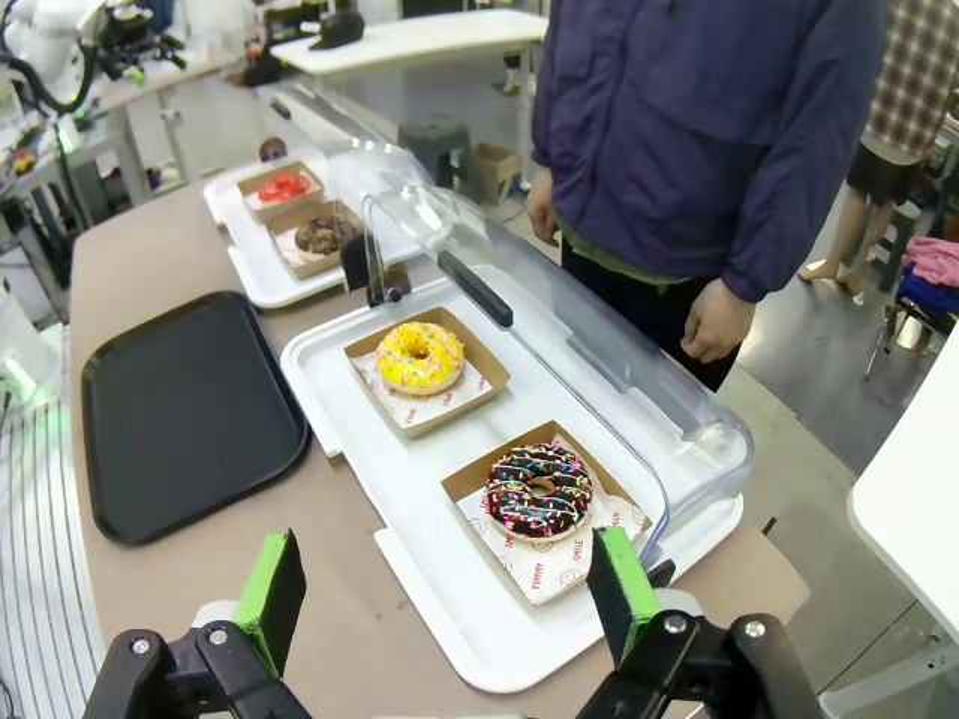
How much jaw opening does the yellow donut at pixel x=421, y=360 require (cm)? Digits only.
9.1
Determine the physical width of the chocolate donut at pixel x=547, y=468. Report lengths in cm. Digits only.
9.5
Distance of the yellow donut at pixel x=421, y=360 from the lens (cm)? Digits only.
58.1
